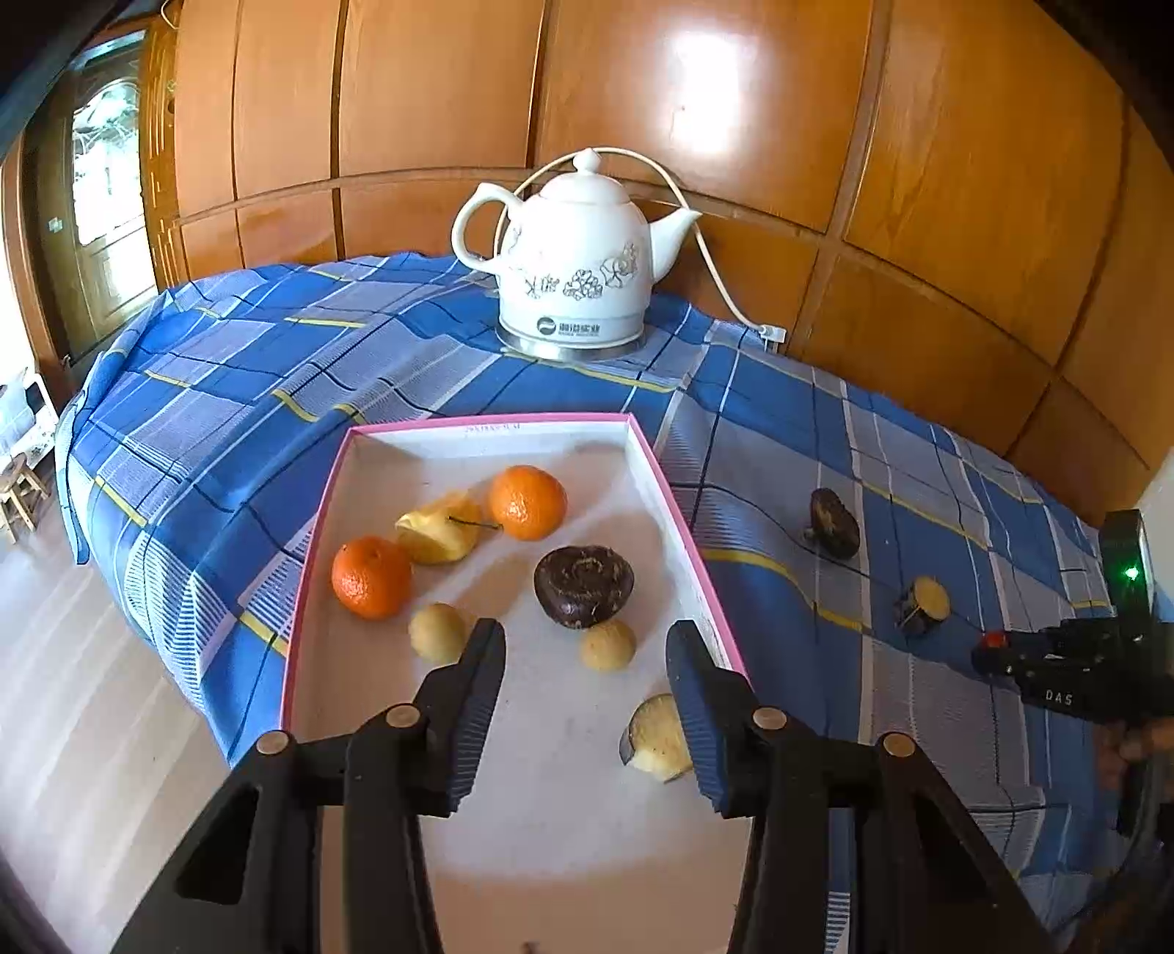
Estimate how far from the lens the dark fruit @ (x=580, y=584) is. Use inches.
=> 7.9 inches
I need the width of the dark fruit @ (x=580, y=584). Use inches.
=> 1.8 inches
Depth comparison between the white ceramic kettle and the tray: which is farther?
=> The white ceramic kettle
